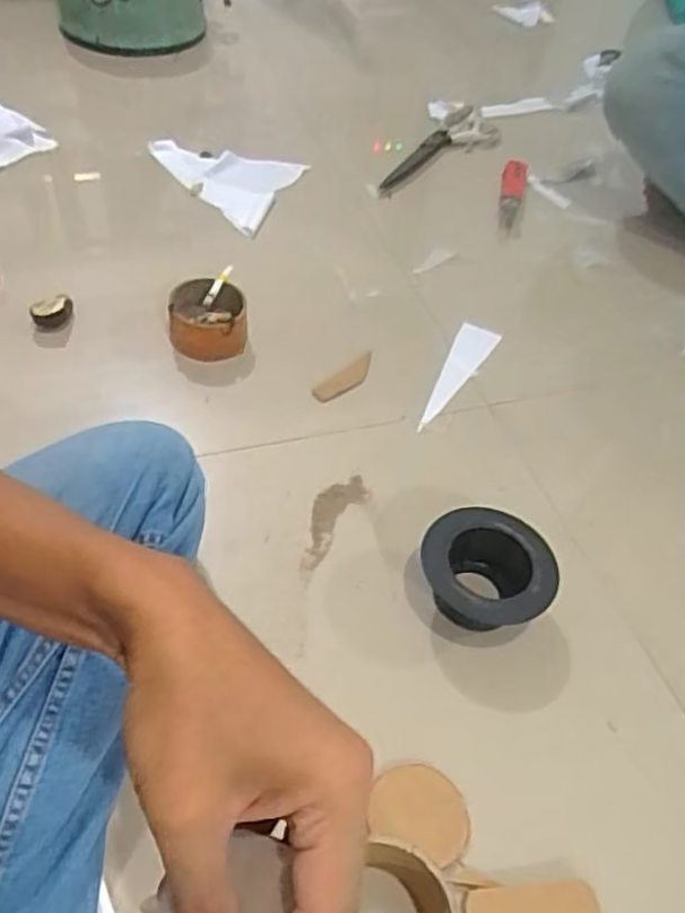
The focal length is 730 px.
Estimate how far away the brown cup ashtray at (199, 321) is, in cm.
79.0
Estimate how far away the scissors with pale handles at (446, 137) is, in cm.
107.7
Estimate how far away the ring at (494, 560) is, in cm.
60.3
